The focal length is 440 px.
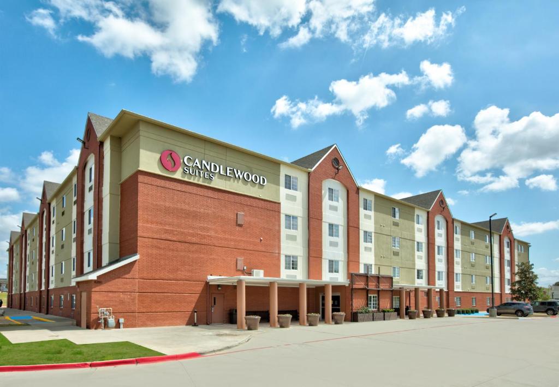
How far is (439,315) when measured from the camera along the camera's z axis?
43.1 m

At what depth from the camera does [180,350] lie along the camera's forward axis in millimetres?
15680

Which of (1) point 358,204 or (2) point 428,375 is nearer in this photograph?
(2) point 428,375

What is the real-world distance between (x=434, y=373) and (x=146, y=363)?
8557mm

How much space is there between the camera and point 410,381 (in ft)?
37.3

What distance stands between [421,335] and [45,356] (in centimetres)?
1844

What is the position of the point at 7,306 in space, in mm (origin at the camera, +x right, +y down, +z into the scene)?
(-45898, 19097, 74188)

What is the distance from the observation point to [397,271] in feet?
153

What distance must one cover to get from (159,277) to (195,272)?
2490 millimetres

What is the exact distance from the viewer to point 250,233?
104ft

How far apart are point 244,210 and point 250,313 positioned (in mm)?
7106

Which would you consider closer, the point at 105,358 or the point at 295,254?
the point at 105,358

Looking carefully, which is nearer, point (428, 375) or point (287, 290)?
point (428, 375)

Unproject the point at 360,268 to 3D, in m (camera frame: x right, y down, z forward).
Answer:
(7.52, 6.99, 40.72)

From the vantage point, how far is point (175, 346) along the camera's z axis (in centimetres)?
1670

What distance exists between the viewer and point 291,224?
34.8 metres

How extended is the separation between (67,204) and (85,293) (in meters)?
17.8

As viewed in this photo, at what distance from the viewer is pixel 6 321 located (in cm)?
3008

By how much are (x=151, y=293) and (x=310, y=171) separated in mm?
16819

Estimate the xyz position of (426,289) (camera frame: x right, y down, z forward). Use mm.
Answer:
(15516, 10113, 46469)

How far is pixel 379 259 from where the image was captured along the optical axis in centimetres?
4384

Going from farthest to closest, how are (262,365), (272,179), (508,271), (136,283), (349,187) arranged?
1. (508,271)
2. (349,187)
3. (272,179)
4. (136,283)
5. (262,365)

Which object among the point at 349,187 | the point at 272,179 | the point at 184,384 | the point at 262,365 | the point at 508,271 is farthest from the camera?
the point at 508,271
